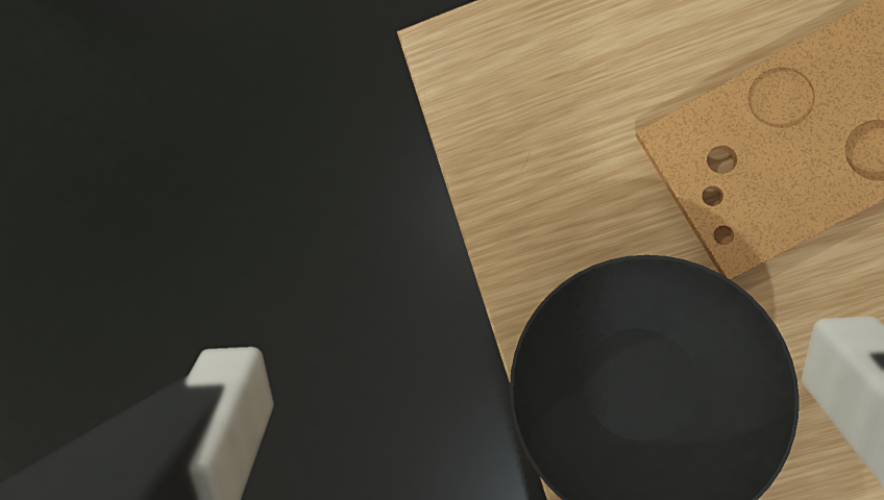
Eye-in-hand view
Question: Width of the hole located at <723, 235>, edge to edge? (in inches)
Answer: 0.5

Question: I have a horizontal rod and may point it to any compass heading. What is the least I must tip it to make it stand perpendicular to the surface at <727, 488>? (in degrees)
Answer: 34

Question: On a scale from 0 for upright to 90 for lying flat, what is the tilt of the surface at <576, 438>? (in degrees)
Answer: 58

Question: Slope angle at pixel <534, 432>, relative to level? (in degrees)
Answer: 57

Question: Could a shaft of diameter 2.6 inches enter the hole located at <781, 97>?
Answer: no

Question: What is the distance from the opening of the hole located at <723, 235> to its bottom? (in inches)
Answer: 0.3

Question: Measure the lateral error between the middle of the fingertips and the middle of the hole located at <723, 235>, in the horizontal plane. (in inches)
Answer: 5.2

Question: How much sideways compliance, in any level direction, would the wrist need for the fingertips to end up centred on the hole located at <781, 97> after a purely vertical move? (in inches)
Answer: 8.8

